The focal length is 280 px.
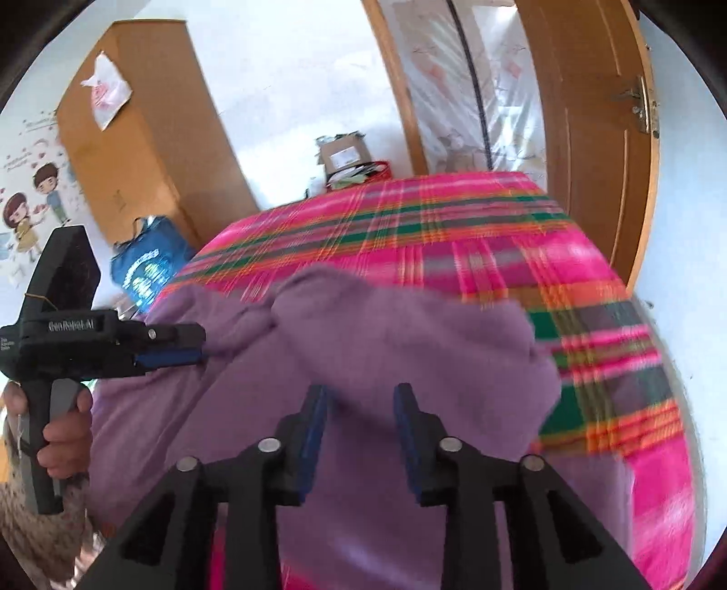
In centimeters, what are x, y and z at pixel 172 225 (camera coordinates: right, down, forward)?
(-66.9, -33.2, 78.3)

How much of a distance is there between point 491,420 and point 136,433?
338 mm

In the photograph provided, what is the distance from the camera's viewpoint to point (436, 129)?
126.7 cm

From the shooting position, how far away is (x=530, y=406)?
0.119 meters

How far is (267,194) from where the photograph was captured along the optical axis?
1.468 m

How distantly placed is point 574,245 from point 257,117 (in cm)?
154.7

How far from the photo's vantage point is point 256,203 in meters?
1.513

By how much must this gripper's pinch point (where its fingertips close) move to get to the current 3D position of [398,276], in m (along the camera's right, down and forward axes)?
(0.038, -0.081, 0.159)

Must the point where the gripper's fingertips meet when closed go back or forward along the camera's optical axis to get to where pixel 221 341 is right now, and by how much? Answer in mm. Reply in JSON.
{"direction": "forward", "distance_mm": 109}

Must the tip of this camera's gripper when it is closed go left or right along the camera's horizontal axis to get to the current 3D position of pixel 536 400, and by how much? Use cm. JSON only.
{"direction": "right", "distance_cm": 9.1}

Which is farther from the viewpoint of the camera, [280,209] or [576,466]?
[280,209]

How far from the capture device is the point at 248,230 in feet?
1.898

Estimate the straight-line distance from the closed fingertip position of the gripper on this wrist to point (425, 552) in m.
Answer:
0.088

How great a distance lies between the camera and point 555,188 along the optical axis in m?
1.163

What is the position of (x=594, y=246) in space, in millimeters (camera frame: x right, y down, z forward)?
(275, -85, 233)

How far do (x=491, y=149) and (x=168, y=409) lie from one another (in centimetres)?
180.0

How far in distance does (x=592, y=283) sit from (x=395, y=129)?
4.176ft

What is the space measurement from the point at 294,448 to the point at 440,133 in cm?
169.8

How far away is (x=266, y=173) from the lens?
4.484ft

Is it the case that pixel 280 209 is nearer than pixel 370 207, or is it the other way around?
pixel 370 207

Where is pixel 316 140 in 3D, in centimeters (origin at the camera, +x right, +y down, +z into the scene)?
(-22.7, -91.4, 120.0)

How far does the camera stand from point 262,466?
0.066m

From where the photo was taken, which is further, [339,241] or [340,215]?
[340,215]

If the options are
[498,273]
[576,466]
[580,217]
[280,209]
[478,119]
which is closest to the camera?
[576,466]

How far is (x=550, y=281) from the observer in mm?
217

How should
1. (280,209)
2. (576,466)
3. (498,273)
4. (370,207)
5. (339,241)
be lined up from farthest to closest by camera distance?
(280,209), (370,207), (339,241), (498,273), (576,466)

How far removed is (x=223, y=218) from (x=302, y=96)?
2.462 ft
